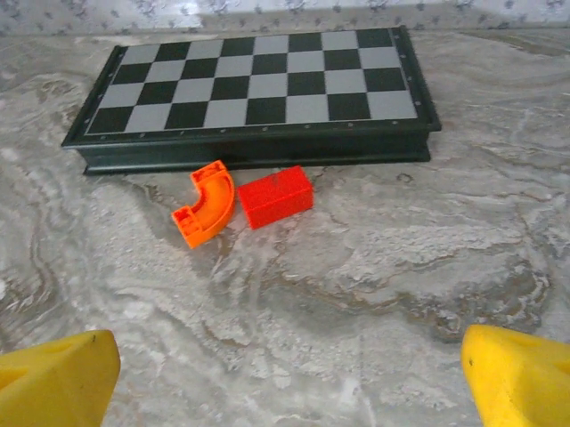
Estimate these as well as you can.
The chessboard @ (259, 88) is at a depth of 35.8 centimetres.
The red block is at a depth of 29.3 centimetres.
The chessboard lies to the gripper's left.
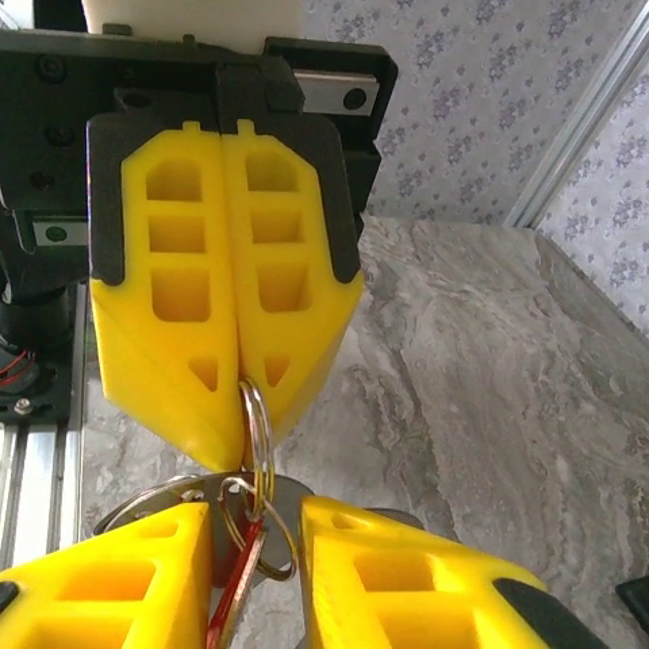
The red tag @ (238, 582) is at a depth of 9.0 centimetres.
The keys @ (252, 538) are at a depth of 9.2 centimetres.
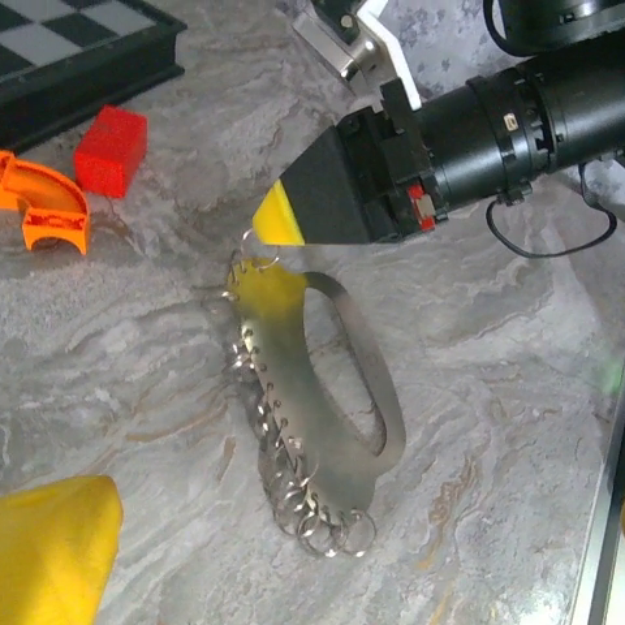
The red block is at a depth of 33.1 centimetres.
